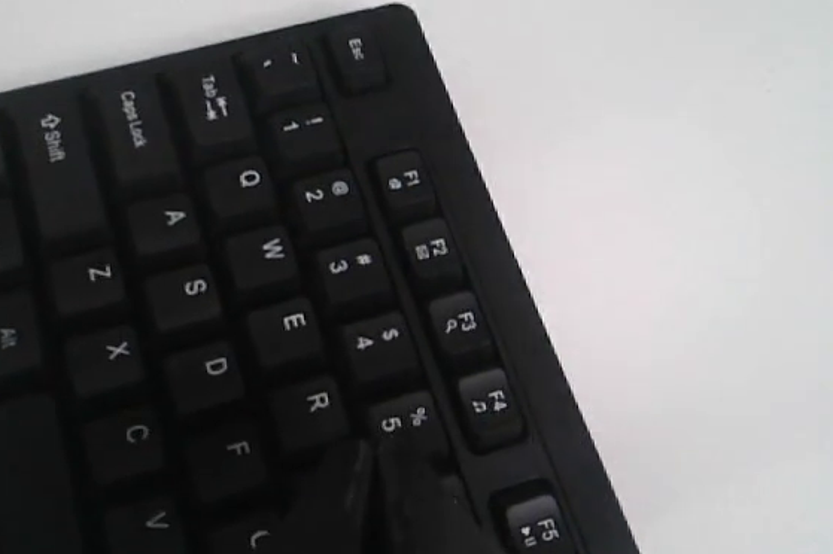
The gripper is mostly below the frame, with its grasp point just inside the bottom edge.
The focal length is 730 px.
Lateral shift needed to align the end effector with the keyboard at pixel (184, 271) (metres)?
About 0.041 metres left, I think.
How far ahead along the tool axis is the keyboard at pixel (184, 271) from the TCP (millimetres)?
Close to 58 millimetres.
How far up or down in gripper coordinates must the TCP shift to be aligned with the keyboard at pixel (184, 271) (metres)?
Move the gripper 0.027 metres up.
